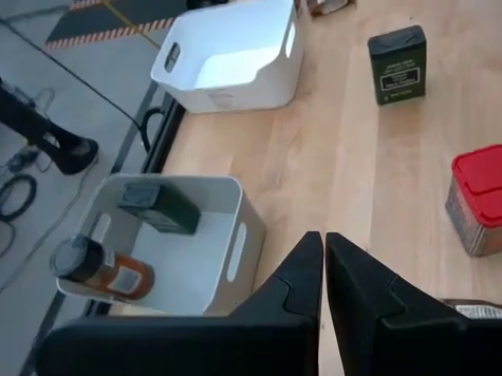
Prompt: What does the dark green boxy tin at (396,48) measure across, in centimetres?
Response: 6 centimetres

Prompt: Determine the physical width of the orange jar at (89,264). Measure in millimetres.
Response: 43 millimetres

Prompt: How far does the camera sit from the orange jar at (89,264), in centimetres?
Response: 33 centimetres

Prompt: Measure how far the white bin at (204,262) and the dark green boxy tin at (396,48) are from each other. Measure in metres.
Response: 0.32 metres

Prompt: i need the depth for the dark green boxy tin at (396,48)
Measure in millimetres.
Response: 355 millimetres

